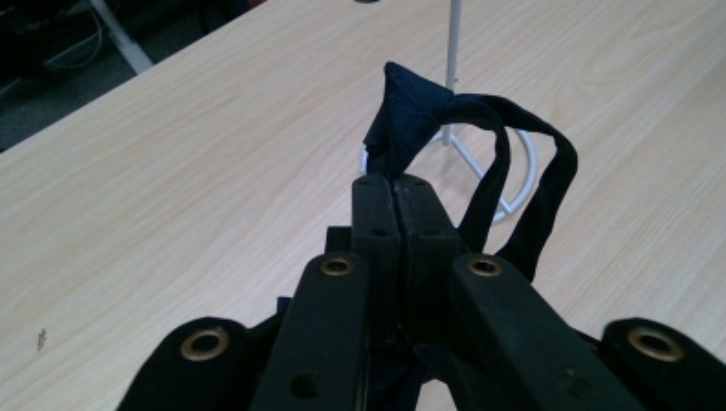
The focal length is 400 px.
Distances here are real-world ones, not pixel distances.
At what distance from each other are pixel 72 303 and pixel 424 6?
0.428 meters

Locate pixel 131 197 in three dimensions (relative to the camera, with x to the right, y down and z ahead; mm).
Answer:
(-197, -7, 336)

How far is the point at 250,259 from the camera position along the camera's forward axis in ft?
0.965

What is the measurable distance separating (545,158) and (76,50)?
171.3 cm

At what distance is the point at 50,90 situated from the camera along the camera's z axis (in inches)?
54.10

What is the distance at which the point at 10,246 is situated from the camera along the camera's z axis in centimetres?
32.3

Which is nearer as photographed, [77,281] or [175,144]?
[77,281]

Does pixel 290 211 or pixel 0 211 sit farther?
pixel 0 211

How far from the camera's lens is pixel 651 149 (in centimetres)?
30.9

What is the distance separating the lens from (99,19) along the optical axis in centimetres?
145.4

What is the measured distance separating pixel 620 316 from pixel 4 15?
1981 millimetres

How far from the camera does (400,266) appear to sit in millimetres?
90

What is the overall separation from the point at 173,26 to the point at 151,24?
9.6 cm

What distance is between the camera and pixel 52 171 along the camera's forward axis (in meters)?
0.362

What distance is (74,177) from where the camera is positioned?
35.6cm

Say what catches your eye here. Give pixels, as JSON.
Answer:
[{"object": "white wire rack", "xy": [450, 70]}]

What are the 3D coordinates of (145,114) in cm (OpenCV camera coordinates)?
(-21.3, -8.9, 38.8)

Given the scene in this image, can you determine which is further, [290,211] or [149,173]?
[149,173]
